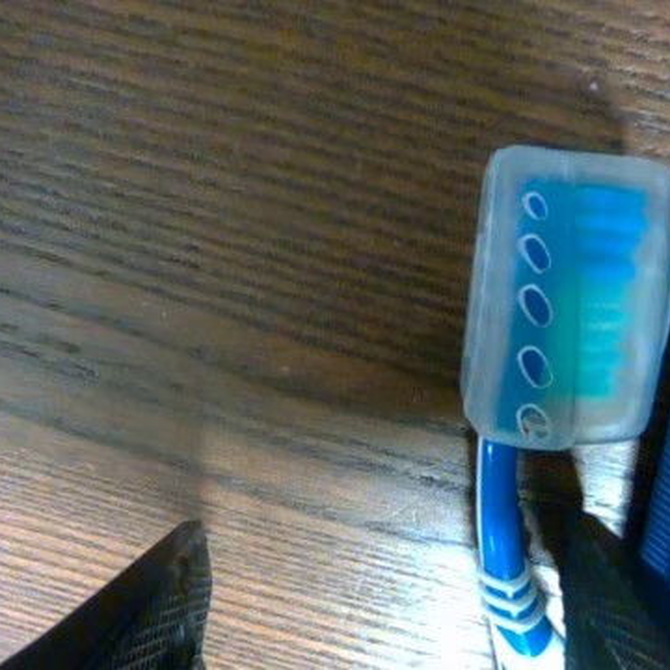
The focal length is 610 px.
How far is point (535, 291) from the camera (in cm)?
7.6
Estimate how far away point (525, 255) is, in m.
0.075
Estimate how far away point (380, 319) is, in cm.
9.0
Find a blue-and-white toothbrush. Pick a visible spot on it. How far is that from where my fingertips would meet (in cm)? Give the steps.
Where the fingertips would meet: pixel (360, 554), depth ~ 9.5 cm
Blue-and-white toothbrush: pixel (576, 250), depth ~ 7.4 cm
Forward = object depth - fingertip depth = 7.4 - 9.5 = -2.1 cm
Right of the fingertips ~ 2.7 cm
Down from the fingertips ~ -4.5 cm
Total distance = sqrt(forward**2 + right**2 + down**2) = sqrt((-2.1)**2 + 2.7**2 + (-4.5)**2) = 5.7 cm
